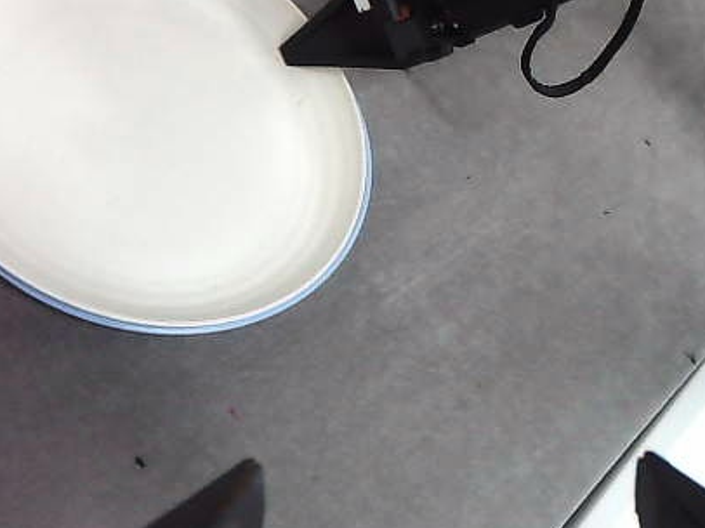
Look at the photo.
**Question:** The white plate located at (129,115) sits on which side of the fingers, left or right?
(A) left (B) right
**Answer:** A

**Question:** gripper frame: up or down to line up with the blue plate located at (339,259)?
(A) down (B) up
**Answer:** A

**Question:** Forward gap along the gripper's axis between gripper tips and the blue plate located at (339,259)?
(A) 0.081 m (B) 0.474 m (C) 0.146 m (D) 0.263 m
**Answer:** D

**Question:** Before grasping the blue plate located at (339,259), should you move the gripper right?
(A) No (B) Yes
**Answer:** A

